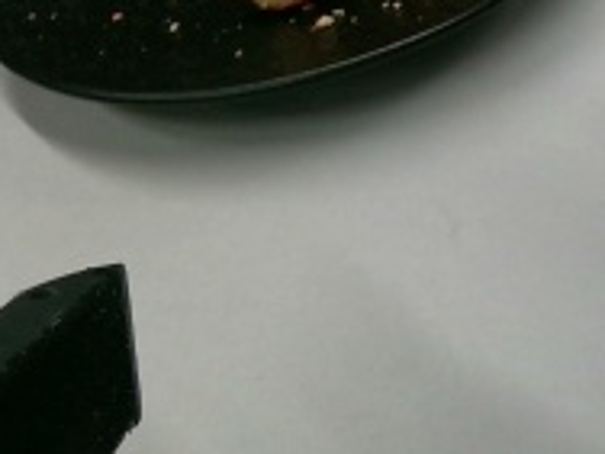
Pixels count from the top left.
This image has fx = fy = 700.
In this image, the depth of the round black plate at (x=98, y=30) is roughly 8 in.
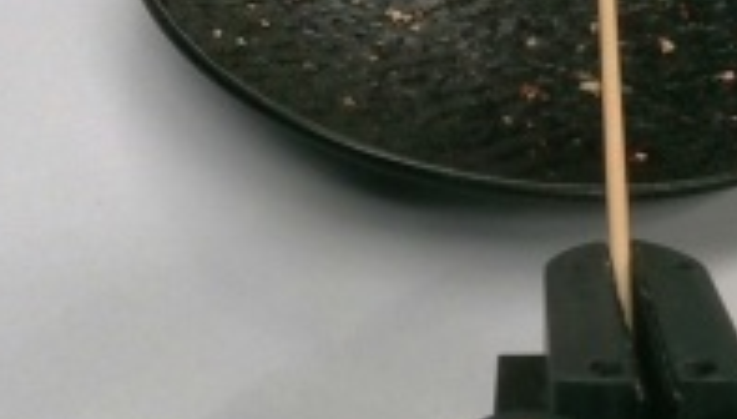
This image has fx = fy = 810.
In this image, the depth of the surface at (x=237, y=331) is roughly 7 in.
